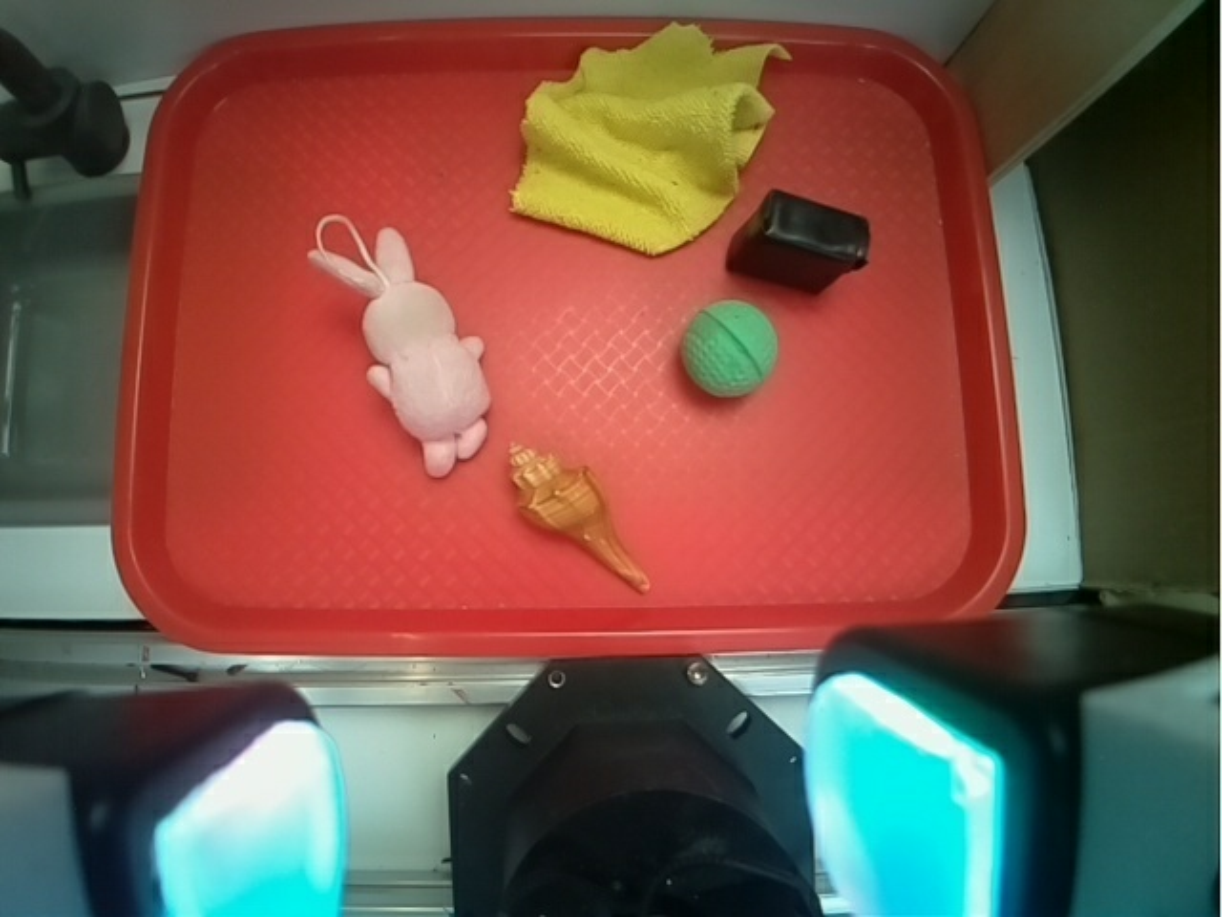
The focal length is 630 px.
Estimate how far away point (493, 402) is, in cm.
28.8
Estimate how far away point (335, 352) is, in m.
0.290
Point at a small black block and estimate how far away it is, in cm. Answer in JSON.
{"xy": [800, 241], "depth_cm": 26.1}
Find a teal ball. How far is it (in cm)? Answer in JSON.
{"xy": [726, 348], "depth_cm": 25.8}
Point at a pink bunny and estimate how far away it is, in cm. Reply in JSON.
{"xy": [424, 365], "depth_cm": 25.3}
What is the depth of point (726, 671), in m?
0.282
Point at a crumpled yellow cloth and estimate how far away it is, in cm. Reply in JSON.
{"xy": [648, 134], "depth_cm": 29.1}
